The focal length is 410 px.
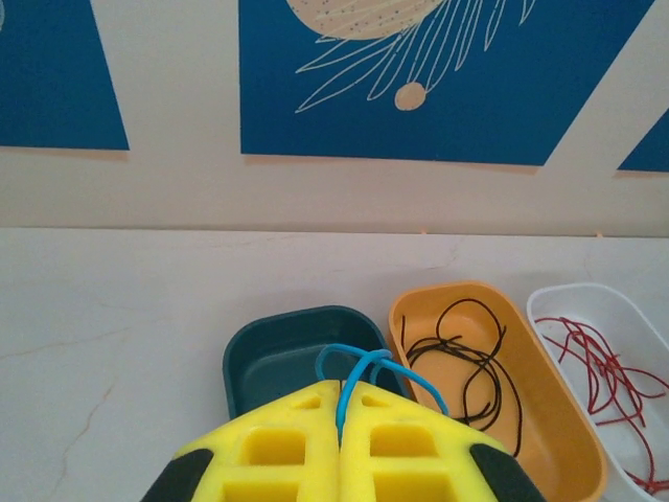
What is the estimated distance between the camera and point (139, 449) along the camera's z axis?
0.384 meters

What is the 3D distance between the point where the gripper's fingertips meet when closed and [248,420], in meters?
0.027

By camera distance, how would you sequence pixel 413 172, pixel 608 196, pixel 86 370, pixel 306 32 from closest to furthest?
pixel 306 32
pixel 86 370
pixel 413 172
pixel 608 196

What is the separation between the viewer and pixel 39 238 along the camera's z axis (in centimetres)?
51.7

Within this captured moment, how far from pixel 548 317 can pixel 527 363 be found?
0.117 meters

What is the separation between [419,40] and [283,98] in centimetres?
15.2

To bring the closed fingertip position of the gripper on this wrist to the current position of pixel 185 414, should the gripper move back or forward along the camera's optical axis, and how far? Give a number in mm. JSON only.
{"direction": "forward", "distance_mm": 317}

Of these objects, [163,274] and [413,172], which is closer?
[163,274]

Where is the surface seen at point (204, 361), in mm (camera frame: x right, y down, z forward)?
(-143, 121, 449)

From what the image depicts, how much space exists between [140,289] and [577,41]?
568mm

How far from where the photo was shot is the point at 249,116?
0.454 meters

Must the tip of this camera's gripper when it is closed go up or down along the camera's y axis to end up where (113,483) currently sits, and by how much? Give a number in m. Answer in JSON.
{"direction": "down", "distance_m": 0.174}

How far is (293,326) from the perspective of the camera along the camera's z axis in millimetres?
442

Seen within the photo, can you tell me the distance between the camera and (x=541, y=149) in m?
0.549

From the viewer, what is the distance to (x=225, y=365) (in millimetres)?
380

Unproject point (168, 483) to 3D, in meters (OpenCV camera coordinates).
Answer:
(-0.023, 0.032, 0.055)

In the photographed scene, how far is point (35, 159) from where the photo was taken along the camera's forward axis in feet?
1.485

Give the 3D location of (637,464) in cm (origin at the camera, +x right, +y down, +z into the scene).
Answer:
(33.0, 23.4, 44.5)

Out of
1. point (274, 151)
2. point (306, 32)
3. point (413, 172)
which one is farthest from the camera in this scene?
point (413, 172)

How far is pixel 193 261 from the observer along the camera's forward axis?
1.745ft

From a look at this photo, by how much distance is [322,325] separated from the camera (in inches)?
17.95

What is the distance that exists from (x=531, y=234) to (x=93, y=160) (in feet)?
2.139

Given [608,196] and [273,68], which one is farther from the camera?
[608,196]

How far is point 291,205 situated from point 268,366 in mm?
220

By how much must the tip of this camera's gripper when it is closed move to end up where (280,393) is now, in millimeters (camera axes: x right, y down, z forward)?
(-59, 117, 343)

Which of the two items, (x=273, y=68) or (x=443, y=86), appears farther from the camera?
(x=443, y=86)

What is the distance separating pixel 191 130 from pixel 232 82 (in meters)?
0.075
